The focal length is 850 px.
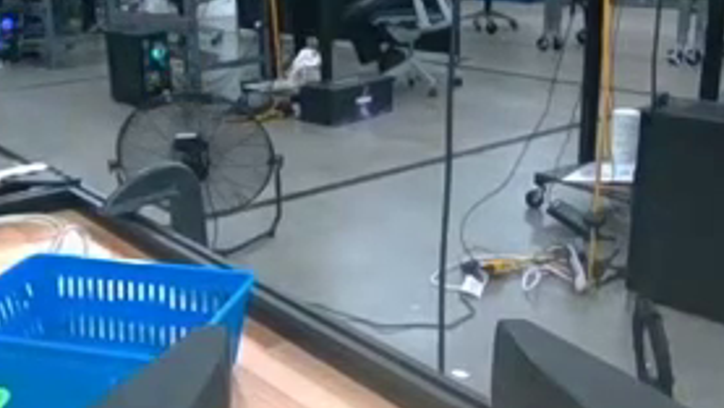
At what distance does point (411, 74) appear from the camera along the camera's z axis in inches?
219.82

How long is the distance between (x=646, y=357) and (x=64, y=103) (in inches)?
137.74

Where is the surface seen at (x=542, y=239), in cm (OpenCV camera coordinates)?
(62.2, 12.4, 302.6)

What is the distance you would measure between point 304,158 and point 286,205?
681 mm

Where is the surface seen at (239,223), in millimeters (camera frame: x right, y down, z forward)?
(-481, 76, 3242)

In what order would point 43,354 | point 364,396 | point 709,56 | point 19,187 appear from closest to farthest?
point 43,354, point 364,396, point 19,187, point 709,56

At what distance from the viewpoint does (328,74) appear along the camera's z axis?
508.3 cm

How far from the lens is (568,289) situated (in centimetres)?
264.4

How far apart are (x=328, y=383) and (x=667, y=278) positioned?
215.8cm

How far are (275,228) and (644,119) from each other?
1.376 m

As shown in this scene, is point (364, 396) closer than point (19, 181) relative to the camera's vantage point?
Yes

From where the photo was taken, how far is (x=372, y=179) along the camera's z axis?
376.8cm

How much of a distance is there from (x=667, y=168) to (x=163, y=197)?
6.318 feet

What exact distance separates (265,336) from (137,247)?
0.650 ft

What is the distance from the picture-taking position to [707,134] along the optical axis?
90.14 inches

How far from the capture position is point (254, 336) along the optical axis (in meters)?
0.540

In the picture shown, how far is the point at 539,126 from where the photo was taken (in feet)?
14.866

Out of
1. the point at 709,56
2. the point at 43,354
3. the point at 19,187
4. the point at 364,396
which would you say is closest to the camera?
the point at 43,354

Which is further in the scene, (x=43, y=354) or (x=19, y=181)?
(x=19, y=181)

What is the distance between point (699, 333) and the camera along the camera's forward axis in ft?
7.650

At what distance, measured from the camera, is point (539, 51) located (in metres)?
6.250

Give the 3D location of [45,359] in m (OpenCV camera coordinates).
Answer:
(-0.159, 0.078, 0.410)
